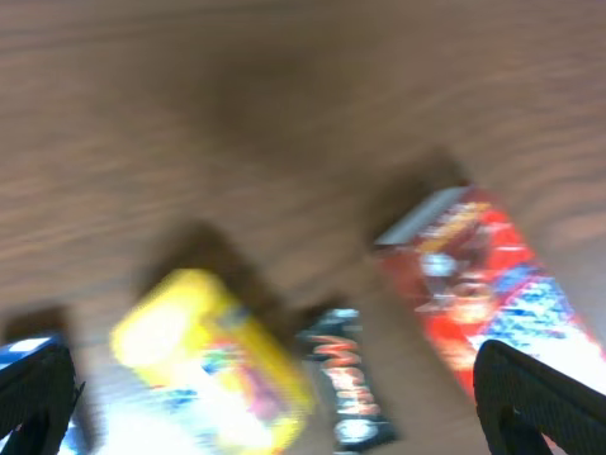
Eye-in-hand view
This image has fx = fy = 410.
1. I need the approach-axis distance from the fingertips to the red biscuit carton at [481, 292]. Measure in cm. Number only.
11.4
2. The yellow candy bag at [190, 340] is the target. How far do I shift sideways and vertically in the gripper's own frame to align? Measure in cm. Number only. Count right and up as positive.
-3.6, -5.6
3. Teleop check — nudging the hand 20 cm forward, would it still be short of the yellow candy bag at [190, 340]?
no
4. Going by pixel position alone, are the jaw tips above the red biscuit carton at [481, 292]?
no
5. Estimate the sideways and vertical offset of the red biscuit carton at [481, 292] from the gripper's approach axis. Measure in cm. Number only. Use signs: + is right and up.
11.4, -5.3
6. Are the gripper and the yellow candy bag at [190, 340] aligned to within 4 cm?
no
